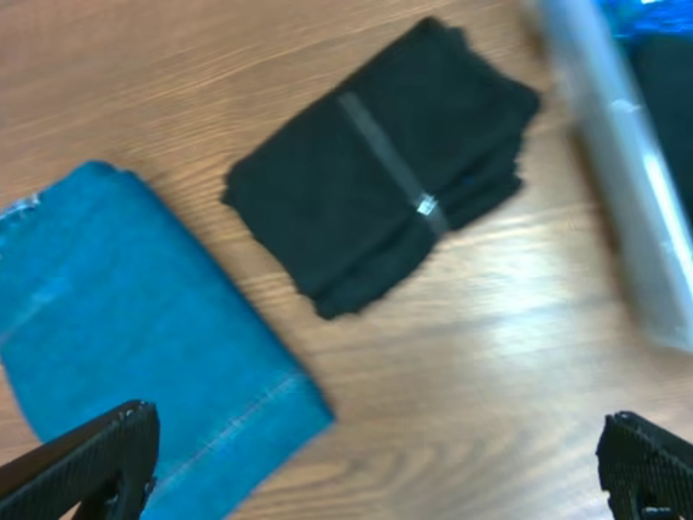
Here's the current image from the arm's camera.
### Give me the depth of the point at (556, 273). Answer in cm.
It's 35.3 cm away.

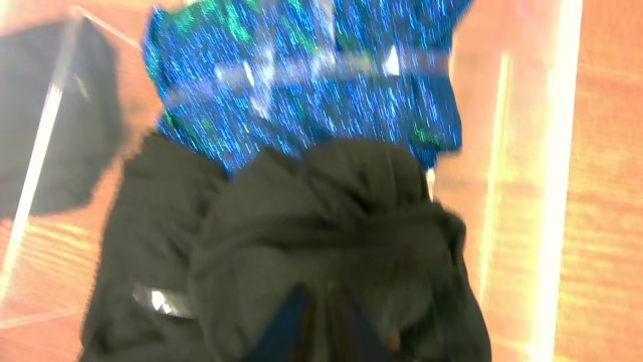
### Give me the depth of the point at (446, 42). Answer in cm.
It's 20.2 cm away.

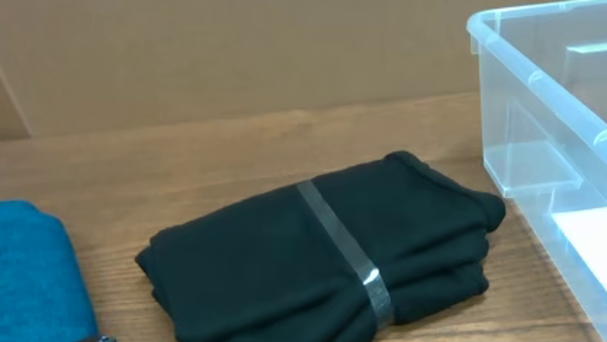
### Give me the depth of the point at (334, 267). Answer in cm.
It's 29.6 cm away.

